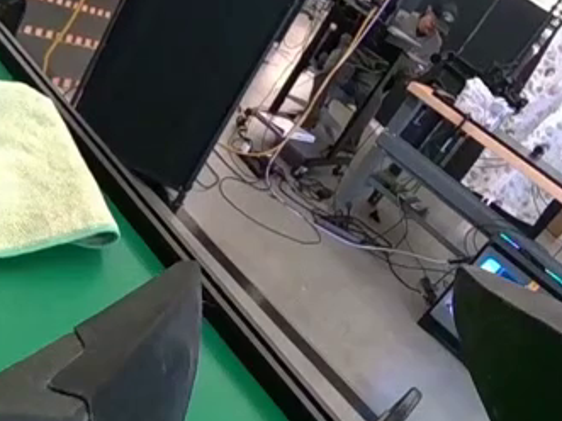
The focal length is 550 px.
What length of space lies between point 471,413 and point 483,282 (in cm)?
255.6

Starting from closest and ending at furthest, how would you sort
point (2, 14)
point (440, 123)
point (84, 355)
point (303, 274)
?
point (84, 355) → point (2, 14) → point (303, 274) → point (440, 123)

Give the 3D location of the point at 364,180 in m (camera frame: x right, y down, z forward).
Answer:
(0.488, -0.177, 3.196)

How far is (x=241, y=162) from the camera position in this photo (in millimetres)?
3160

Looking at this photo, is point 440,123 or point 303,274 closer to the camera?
point 303,274

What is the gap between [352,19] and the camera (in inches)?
124.71

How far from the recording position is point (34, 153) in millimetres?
404

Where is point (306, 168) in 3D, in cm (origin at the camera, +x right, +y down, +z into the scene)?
(16.3, -26.7, 346.4)

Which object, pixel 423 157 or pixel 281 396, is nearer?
pixel 281 396

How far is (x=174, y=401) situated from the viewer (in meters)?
0.09

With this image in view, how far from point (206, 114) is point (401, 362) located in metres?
1.34

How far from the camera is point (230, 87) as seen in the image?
215.7 cm

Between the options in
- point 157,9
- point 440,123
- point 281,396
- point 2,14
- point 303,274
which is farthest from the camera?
point 440,123

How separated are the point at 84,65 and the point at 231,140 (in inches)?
36.33

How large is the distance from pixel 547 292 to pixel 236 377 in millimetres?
2516

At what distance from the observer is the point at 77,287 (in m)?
0.35

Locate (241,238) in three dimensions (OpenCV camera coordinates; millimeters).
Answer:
(-175, 124, 2470)

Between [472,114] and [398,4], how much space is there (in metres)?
0.75

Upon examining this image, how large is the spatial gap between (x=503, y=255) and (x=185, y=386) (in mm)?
2749

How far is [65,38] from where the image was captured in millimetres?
3167

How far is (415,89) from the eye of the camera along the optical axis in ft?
9.83

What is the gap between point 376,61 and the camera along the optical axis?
133.16 inches

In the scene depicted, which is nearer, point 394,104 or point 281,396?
point 281,396
